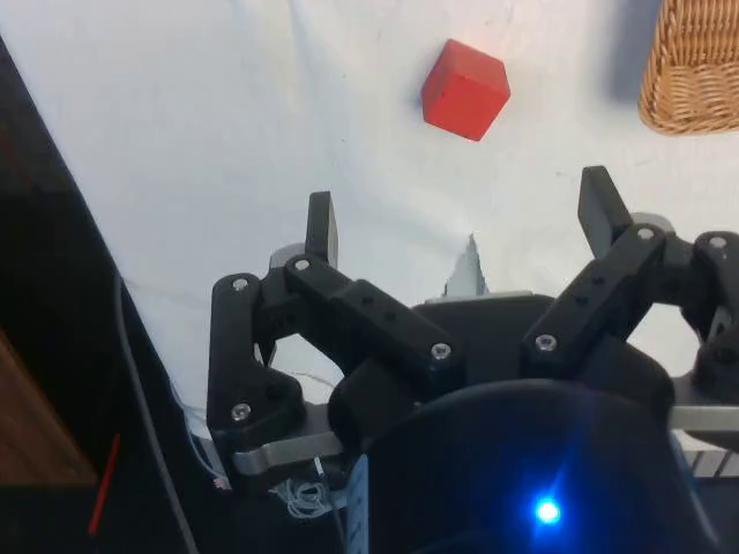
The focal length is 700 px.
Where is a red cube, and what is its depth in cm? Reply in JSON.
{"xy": [464, 89], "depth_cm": 53.2}
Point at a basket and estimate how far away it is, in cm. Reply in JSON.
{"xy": [695, 65], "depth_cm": 55.7}
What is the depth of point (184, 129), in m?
0.619
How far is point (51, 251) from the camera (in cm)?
181.3
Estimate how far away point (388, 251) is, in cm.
72.2
